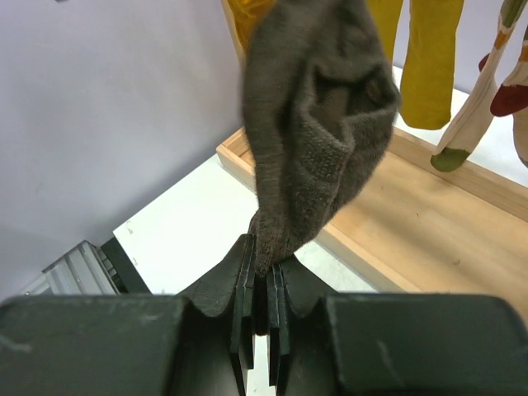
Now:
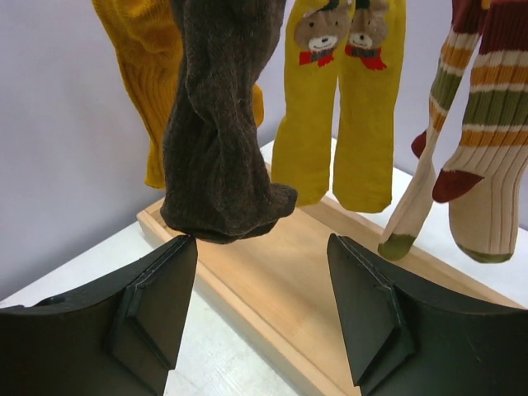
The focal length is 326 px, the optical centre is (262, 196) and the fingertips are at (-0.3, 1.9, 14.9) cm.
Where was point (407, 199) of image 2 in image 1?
[462, 116]
